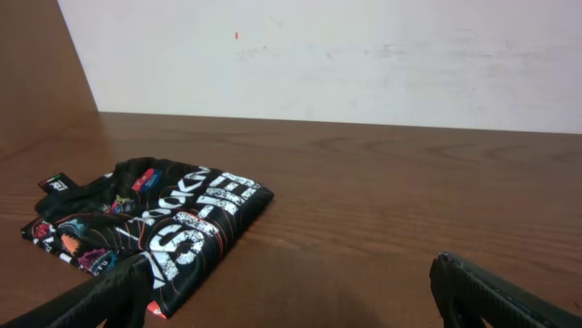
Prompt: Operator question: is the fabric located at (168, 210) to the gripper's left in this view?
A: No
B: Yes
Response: B

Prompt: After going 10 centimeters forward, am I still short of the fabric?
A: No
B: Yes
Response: B

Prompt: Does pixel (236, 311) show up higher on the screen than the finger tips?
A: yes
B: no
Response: B

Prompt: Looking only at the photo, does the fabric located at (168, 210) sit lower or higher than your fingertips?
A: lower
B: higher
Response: B

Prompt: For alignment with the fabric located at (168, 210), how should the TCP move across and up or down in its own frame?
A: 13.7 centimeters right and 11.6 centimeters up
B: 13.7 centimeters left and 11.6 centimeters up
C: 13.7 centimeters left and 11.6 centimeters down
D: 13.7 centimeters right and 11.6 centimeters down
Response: C

